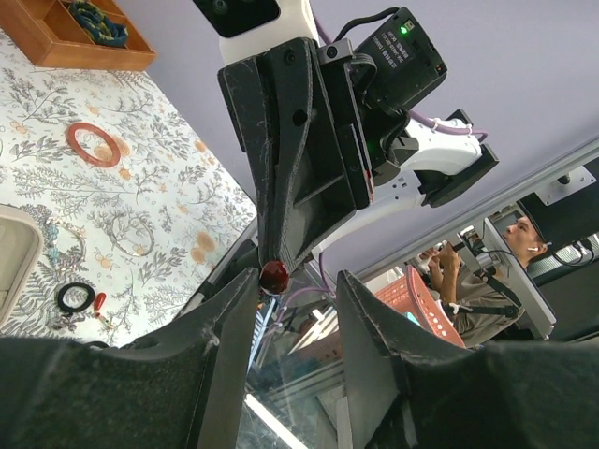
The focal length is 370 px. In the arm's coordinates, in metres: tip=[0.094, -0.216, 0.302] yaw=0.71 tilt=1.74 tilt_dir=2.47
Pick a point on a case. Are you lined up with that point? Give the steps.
Case: at (21, 240)
Going straight down, the gripper lands at: (285, 278)
Offset right in the picture ≈ -0.085 m
Offset up in the picture ≈ 0.102 m
Picture right, in the arm's axes = (cos(yaw), sin(yaw)) = (cos(0.71), sin(0.71)) = (0.758, 0.652)
Picture up, in the arm's axes = (-sin(yaw), cos(yaw)) = (-0.652, 0.758)
Move = offset right × picture right + offset up × picture up = -0.085 × (0.758, 0.652) + 0.102 × (-0.652, 0.758) = (-0.131, 0.022) m
New position = tip + move = (0.094, -0.216) + (-0.131, 0.022) = (-0.037, -0.194) m
Distance to move = √((-0.131)² + 0.022²) = 0.133 m
Lined up (within 0.02 m)? 0.133 ≥ 0.02, so no
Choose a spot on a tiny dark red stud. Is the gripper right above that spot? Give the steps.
Tiny dark red stud: at (275, 276)
Going straight down, the gripper lands at: (285, 278)
Offset right in the picture ≈ -0.005 m
Offset up in the picture ≈ -0.001 m
Picture right, in the arm's axes = (cos(yaw), sin(yaw)) = (cos(0.71), sin(0.71)) = (0.758, 0.652)
Picture up, in the arm's axes = (-sin(yaw), cos(yaw)) = (-0.652, 0.758)
Move = offset right × picture right + offset up × picture up = -0.005 × (0.758, 0.652) + (-0.001) × (-0.652, 0.758) = (-0.003, -0.004) m
New position = tip + move = (0.094, -0.216) + (-0.003, -0.004) = (0.091, -0.220) m
Distance to move = √((-0.003)² + (-0.004)²) = 0.005 m
Lined up (within 0.02 m)? 0.005 < 0.02, so yes
